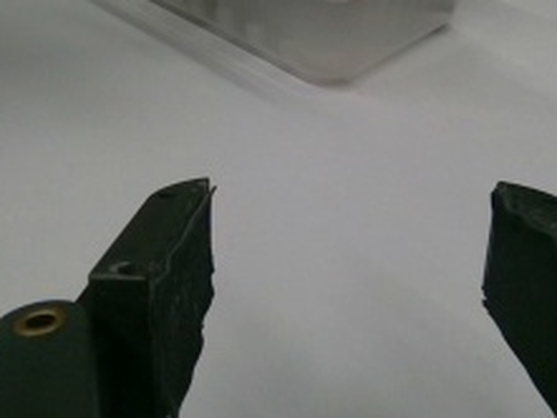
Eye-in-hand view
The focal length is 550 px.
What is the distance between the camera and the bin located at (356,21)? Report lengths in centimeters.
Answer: 25.0 centimeters
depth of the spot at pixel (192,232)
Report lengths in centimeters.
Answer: 8.5 centimeters
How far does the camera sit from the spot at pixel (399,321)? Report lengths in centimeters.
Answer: 17.9 centimeters
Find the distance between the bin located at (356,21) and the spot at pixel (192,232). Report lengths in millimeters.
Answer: 195 millimeters
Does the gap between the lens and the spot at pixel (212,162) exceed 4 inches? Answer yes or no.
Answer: yes
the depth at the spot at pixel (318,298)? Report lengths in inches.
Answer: 7.3 inches
